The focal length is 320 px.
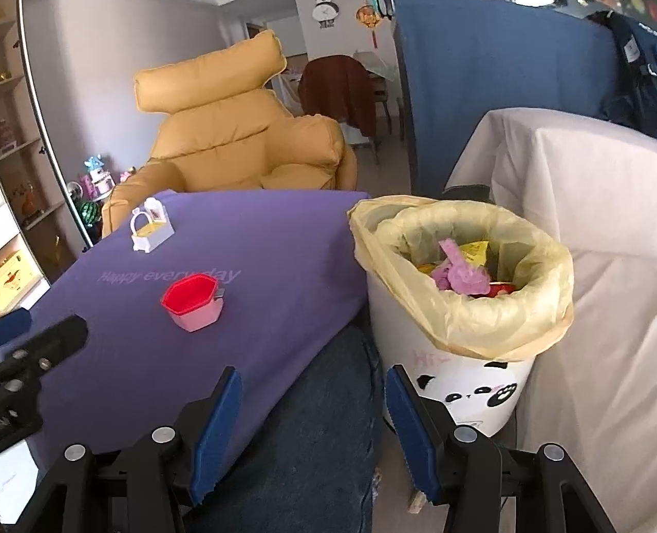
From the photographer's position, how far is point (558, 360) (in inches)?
11.79

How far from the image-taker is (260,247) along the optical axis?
18.13 inches

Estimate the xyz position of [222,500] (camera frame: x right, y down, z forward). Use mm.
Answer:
(-87, 195, 202)

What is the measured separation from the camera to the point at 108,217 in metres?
0.703

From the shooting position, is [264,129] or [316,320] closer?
[316,320]

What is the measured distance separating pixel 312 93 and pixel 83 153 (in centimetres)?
180.4

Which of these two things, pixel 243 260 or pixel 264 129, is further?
pixel 264 129

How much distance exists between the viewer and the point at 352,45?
3.611 meters

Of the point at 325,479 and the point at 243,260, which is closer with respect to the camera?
the point at 325,479

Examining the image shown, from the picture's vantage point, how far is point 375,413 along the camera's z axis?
0.329 meters

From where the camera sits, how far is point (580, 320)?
30.7 centimetres

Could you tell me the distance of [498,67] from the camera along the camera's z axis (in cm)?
50.8

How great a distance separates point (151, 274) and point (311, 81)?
2.016m

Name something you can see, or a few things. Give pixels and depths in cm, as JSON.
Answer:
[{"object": "white panda bin", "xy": [461, 386], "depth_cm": 30.1}, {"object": "denim-clad leg", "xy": [303, 462], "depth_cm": 23.1}]

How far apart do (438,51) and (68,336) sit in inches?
28.45

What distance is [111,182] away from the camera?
2.039m

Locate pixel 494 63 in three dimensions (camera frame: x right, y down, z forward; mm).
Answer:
(354, -437, 504)

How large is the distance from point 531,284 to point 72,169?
2671 millimetres
